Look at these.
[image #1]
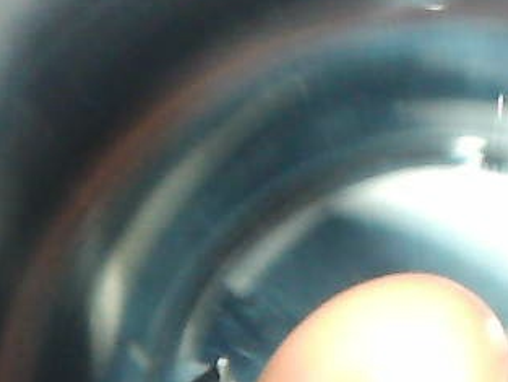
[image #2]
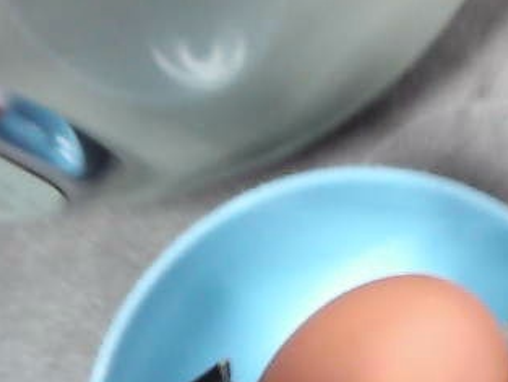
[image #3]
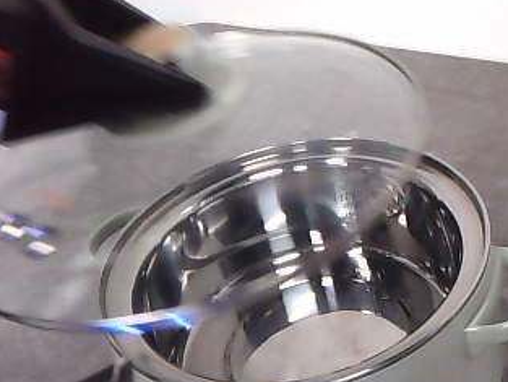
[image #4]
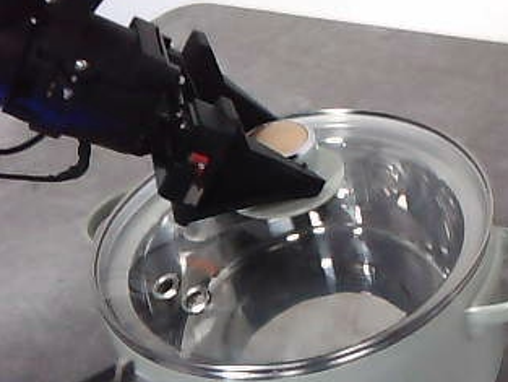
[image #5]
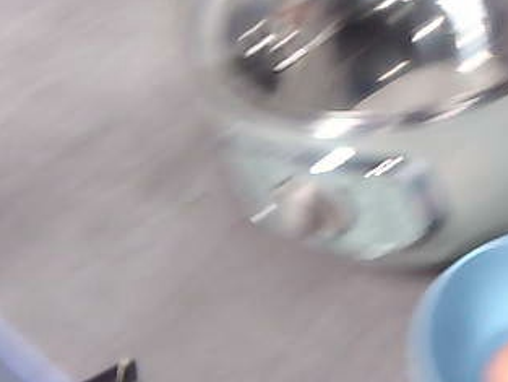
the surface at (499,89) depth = 31.4 centimeters
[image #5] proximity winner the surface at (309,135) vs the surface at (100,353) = The surface at (309,135)
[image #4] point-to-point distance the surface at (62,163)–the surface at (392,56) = 39.1 centimeters
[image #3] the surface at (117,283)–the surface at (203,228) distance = 7.4 centimeters
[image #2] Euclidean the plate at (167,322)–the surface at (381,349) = 8.5 centimeters
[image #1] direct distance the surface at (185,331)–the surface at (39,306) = 4.0 centimeters
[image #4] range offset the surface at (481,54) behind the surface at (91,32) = 47.5 centimeters
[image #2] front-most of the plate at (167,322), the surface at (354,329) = The surface at (354,329)
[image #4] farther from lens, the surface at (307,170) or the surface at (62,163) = The surface at (62,163)
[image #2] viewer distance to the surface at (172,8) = 12.3 centimeters
